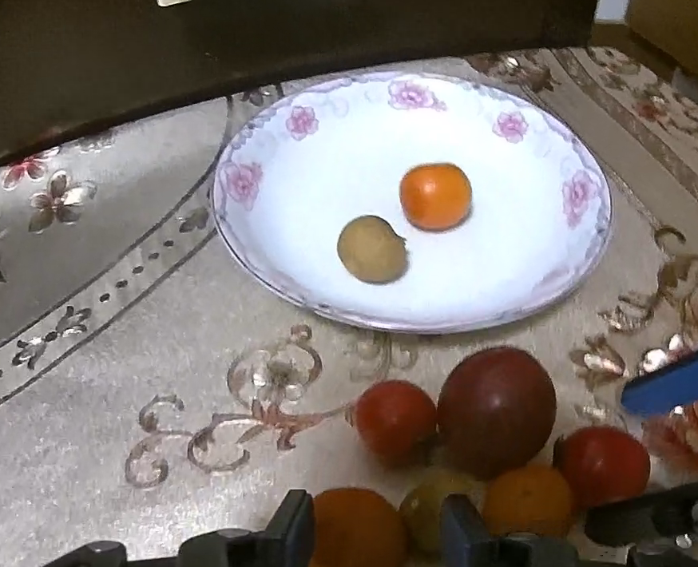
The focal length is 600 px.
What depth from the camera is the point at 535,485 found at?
0.575ft

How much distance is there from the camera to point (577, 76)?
0.388 metres

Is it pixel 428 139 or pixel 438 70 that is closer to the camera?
pixel 428 139

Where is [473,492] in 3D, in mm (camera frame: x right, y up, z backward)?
(42, -69, -187)

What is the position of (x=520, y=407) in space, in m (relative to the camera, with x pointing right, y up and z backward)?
(0.055, -0.039, -0.183)

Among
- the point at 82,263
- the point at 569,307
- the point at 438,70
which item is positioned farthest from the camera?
the point at 438,70

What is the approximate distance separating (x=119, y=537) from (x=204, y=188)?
184 millimetres

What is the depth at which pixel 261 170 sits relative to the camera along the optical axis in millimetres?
288

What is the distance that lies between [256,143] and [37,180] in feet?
0.453

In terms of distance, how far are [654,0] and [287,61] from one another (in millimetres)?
772

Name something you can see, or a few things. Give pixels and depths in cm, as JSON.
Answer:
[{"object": "large dark red fruit", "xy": [497, 414], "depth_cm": 18.2}, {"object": "floral beige cloth", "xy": [54, 390], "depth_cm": 22.4}, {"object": "orange fruit", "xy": [435, 196], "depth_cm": 25.9}, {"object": "small brownish-green fruit", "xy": [371, 247], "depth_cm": 23.7}, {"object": "white flowered plate", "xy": [573, 262], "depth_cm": 23.0}]

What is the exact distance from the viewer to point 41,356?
23.6cm

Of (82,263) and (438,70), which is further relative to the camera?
(438,70)

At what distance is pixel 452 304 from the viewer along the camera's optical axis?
242mm

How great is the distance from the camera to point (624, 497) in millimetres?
176

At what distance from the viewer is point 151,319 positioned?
25.0 centimetres

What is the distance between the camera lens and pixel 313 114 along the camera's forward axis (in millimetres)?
312

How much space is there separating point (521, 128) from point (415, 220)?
0.299 ft
